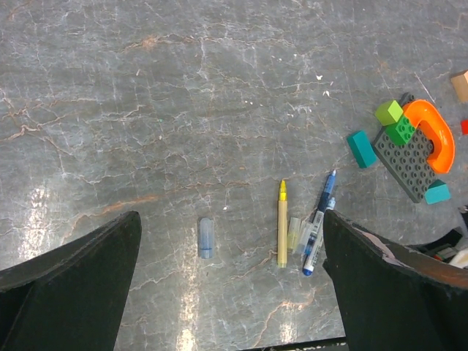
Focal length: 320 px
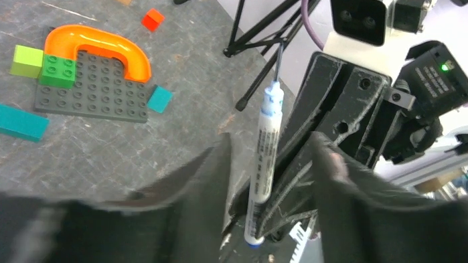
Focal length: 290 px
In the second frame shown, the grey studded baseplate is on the left.
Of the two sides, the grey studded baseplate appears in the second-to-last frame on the right.
